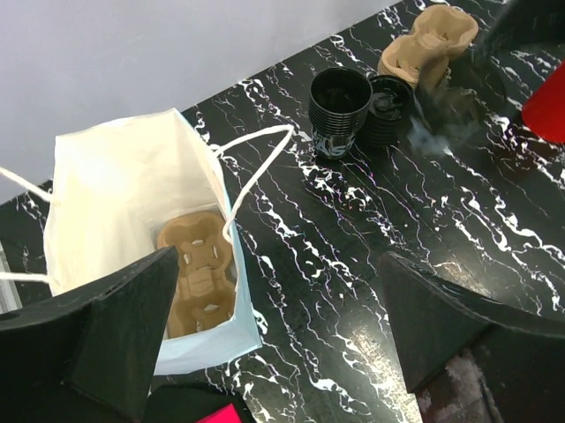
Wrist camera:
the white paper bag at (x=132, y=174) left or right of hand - Left.
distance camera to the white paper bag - 38.5 centimetres.
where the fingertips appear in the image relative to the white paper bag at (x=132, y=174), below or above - Below.
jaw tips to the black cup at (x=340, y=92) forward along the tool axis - 40.7 centimetres.
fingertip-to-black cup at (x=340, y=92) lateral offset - Right 8.6 centimetres.
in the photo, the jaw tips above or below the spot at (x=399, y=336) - Above.
